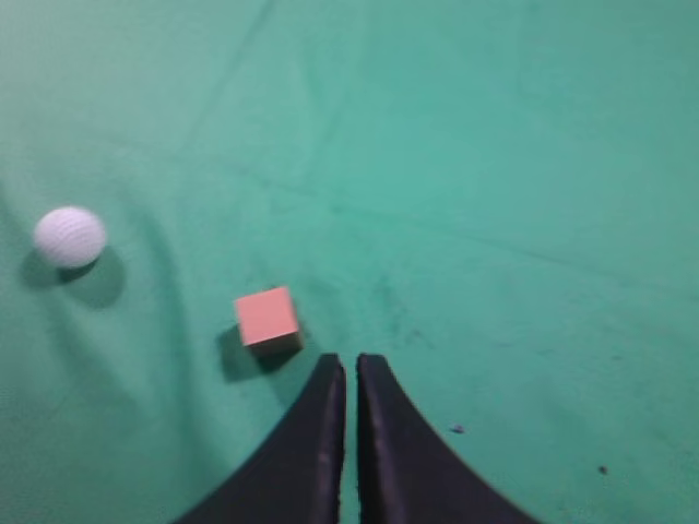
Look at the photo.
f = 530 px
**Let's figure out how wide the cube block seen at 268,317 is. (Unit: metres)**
Approximately 0.033 metres

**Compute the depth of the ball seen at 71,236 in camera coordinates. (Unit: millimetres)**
Approximately 335 millimetres

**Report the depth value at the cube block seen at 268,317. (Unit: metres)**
Approximately 0.311 metres

